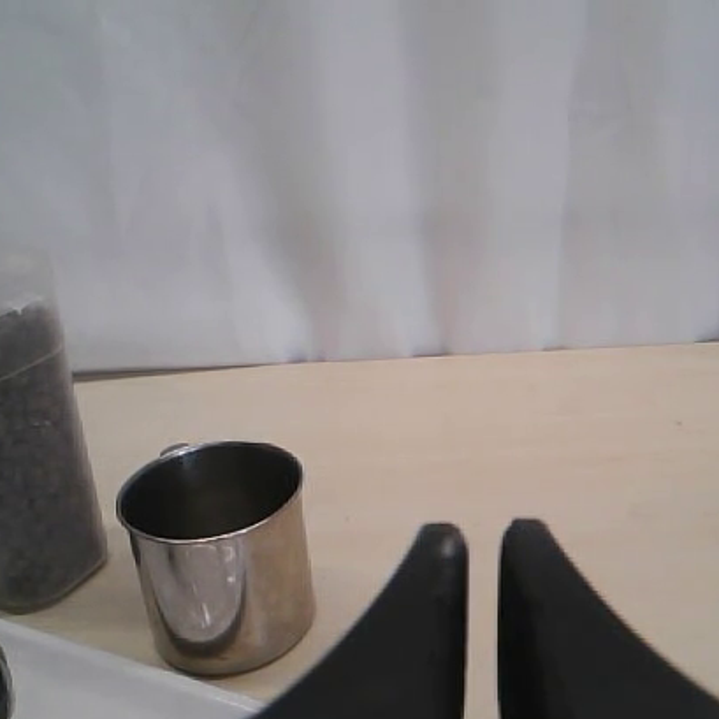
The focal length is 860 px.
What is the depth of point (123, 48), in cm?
60.7
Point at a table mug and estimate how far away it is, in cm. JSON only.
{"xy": [218, 556], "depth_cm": 37.1}
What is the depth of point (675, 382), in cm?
67.7
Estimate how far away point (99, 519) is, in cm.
48.0
